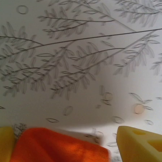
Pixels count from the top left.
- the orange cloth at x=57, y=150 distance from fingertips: 1.1 centimeters
